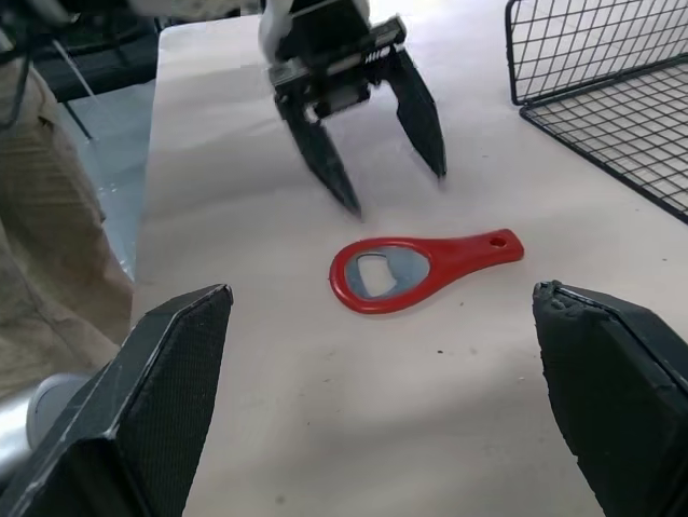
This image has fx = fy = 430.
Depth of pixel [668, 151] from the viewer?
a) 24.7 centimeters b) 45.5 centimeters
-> a
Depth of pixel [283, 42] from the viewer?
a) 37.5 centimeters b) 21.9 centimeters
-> b
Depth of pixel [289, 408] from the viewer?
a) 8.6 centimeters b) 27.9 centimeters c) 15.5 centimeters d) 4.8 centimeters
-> c
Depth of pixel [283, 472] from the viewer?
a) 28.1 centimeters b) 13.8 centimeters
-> b
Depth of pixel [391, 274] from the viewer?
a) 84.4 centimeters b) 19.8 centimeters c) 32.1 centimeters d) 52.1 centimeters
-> b
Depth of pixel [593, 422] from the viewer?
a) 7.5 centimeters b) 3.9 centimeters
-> a
